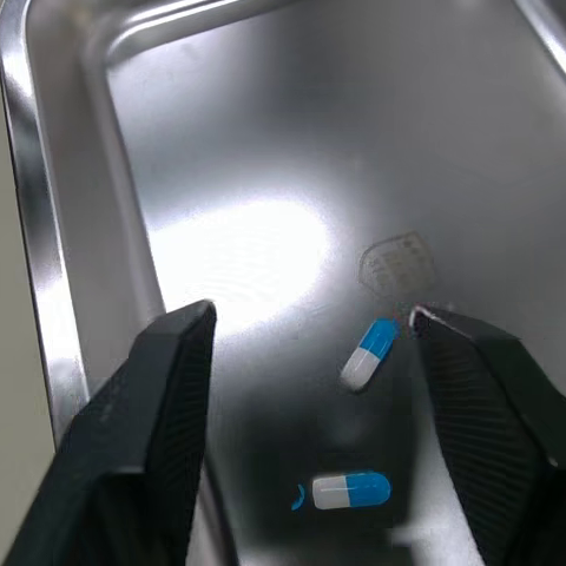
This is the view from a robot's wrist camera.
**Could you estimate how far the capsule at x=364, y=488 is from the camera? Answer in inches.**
roughly 4.6 in

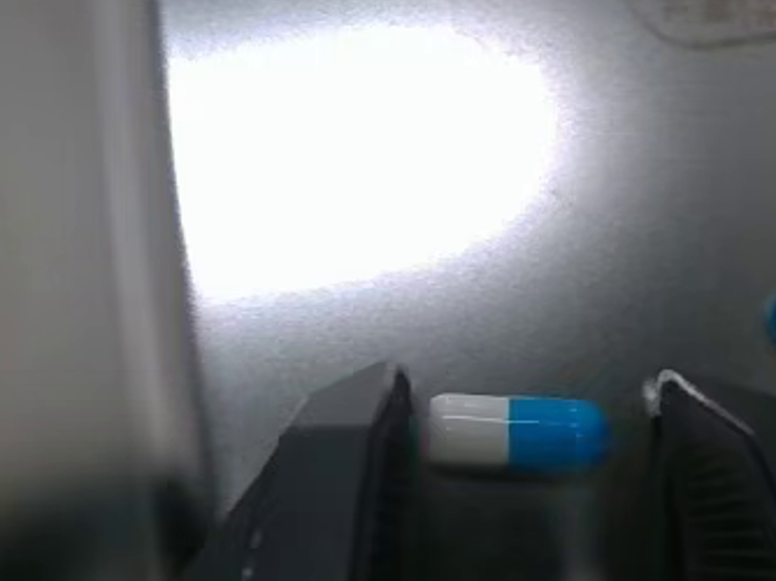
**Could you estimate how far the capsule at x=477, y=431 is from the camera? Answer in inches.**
roughly 3.9 in

